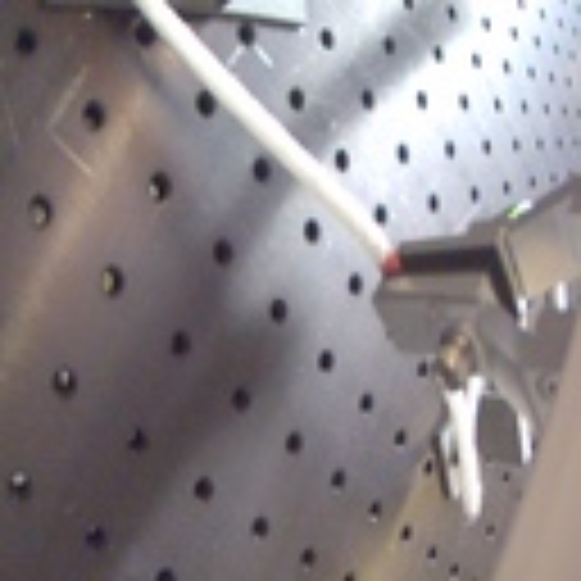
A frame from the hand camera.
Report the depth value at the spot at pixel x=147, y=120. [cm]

Roughly 12.6 cm.

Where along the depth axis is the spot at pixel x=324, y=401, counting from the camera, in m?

Roughly 0.165 m from the viewpoint.

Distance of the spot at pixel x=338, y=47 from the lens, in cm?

That's 16.6 cm.

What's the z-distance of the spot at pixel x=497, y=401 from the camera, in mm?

Maybe 200 mm.

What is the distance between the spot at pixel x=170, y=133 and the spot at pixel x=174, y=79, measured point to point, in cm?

Close to 1.3 cm.

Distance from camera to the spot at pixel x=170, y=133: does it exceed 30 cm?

No.

